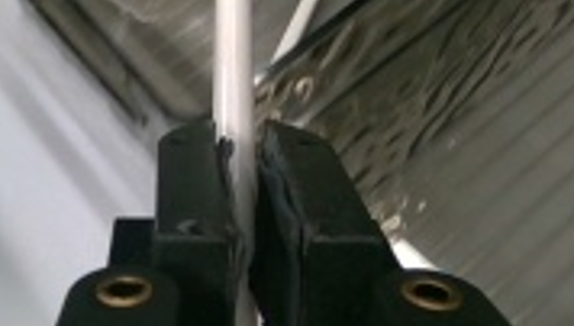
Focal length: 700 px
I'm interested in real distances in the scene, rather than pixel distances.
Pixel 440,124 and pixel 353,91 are 8.2 centimetres apart.
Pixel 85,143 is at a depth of 26.9 centimetres.
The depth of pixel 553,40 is 27.8 centimetres.
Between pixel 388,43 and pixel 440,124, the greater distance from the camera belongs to pixel 440,124.
